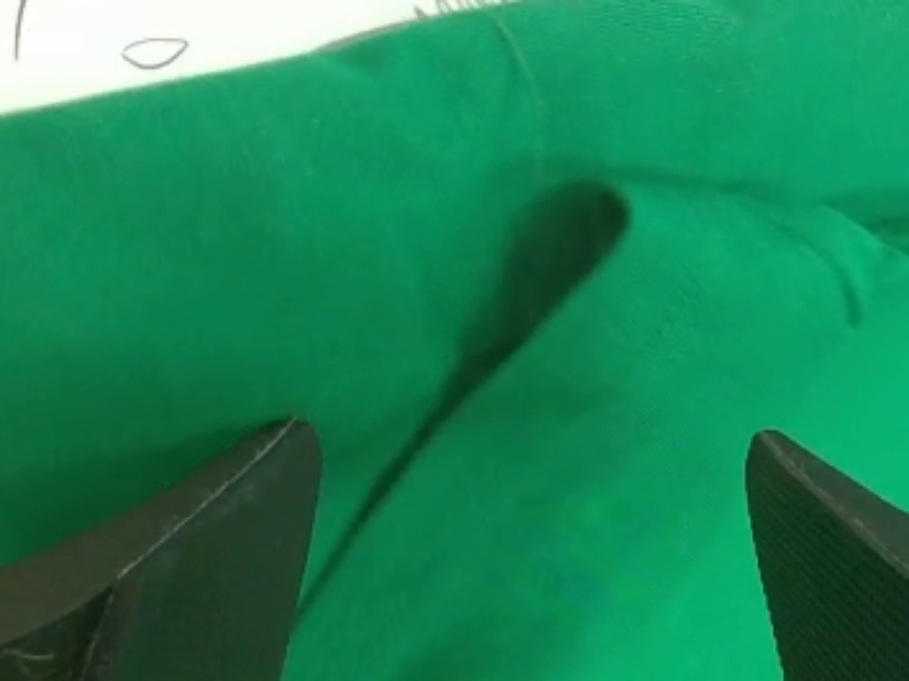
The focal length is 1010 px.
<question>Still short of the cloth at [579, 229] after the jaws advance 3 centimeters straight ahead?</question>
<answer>yep</answer>
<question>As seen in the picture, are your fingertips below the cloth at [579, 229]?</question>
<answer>yep</answer>
